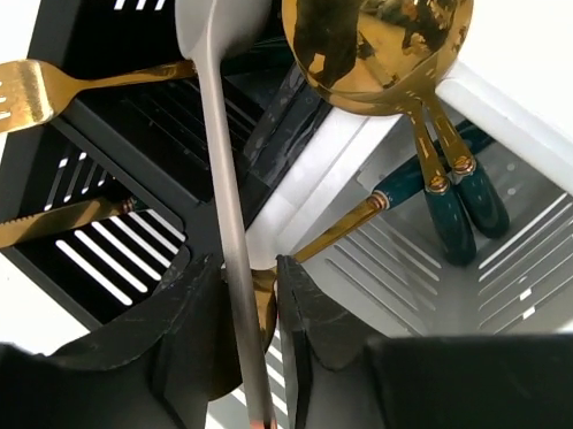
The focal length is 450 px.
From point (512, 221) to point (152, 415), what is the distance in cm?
20.9

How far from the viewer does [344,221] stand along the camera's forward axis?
0.549 ft

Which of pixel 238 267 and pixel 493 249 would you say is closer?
pixel 238 267

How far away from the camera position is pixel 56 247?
0.218 metres

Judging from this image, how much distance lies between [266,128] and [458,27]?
0.198 feet

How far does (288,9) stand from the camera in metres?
0.099

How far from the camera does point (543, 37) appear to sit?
8.53 inches

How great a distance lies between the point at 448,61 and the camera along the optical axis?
0.110 m

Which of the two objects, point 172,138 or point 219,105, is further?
point 172,138

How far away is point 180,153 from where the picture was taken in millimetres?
169

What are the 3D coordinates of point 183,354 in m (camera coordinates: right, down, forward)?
(-0.021, 0.029, 0.092)

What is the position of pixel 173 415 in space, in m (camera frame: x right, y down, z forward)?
(-0.021, 0.037, 0.082)

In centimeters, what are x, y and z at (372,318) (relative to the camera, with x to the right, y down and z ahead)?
(3.1, 3.7, 16.3)

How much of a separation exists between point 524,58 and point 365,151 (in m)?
0.140

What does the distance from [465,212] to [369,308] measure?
0.063 metres

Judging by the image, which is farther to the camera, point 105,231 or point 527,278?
point 105,231

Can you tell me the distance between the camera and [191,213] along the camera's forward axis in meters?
0.161

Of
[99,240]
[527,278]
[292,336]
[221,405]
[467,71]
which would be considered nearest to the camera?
[292,336]

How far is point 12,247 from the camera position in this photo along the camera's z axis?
205 mm

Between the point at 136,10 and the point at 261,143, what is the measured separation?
84mm

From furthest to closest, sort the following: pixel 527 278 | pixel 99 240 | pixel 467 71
pixel 99 240 > pixel 527 278 > pixel 467 71

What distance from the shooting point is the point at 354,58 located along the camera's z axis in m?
0.104

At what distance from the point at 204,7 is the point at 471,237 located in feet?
0.493
